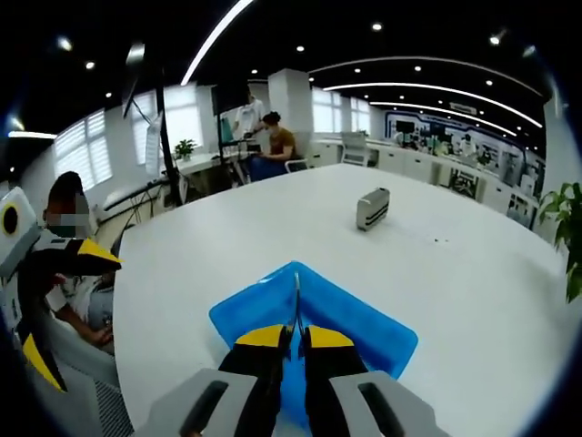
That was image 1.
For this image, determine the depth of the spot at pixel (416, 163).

Depth: 1.93 m.

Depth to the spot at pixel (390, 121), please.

Close to 5.29 m.

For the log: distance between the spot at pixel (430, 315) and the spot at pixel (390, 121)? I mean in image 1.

7.26 m

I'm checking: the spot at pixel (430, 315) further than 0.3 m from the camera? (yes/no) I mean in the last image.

no

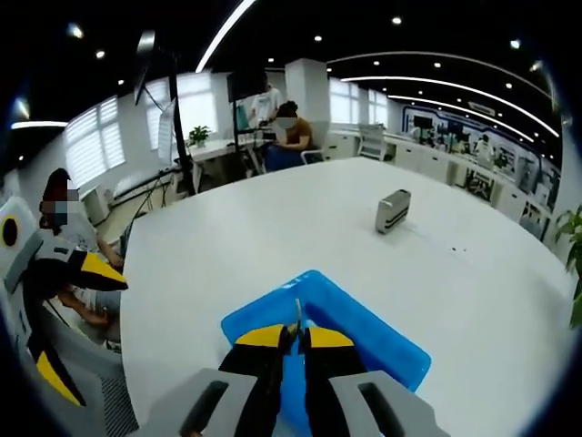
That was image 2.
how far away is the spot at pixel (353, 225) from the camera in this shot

About 0.39 m from the camera.

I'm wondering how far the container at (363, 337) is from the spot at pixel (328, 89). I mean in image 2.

Close to 4.45 m.

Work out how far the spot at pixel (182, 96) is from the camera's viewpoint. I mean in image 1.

The spot at pixel (182, 96) sits about 2.76 m away.

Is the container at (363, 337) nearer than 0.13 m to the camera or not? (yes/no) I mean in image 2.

no

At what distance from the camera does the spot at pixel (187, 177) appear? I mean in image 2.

About 0.73 m from the camera.

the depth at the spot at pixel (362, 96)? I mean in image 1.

4.86 m or so.

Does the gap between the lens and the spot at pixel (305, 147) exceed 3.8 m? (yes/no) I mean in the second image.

no

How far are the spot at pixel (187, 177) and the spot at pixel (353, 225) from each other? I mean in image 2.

0.72 m or so.

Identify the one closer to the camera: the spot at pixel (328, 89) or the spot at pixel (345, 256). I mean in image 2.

The spot at pixel (345, 256), it seems.

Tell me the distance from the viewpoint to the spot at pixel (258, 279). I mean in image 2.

That's 0.28 m.

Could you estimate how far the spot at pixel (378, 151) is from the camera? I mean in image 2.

The camera is 2.39 m from the spot at pixel (378, 151).

